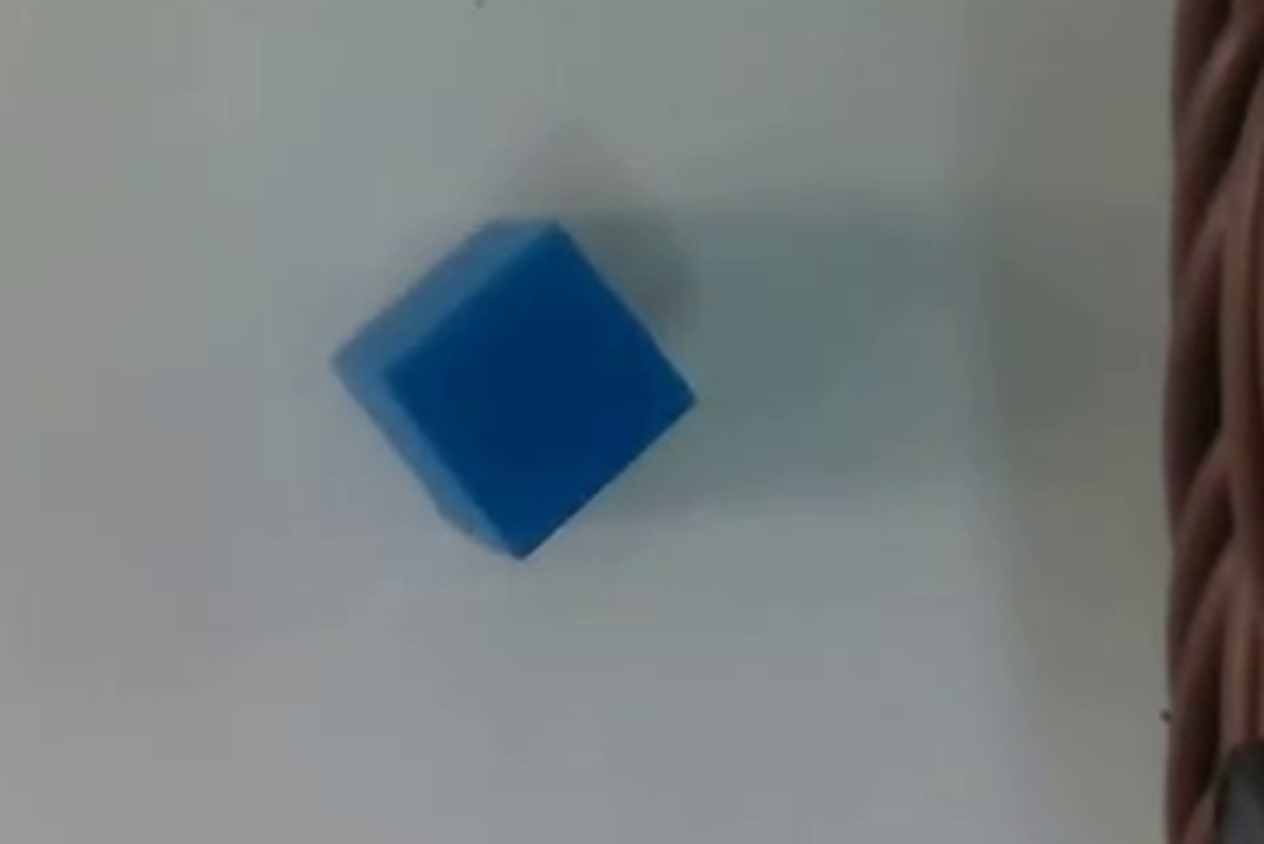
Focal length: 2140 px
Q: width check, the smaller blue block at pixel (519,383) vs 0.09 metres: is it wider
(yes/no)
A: no
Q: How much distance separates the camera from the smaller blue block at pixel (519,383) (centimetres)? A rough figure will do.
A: 26
